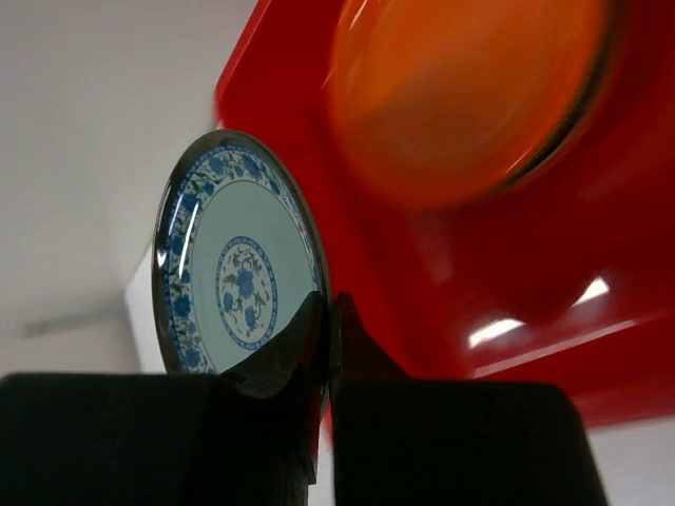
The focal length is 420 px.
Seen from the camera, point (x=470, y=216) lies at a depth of twenty-five centimetres.
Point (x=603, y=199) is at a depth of twenty centimetres.
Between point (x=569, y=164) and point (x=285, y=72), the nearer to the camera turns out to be point (x=569, y=164).
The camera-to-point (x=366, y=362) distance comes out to eight centimetres.
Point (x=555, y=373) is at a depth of twenty-two centimetres.
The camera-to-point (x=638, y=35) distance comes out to eighteen centimetres.
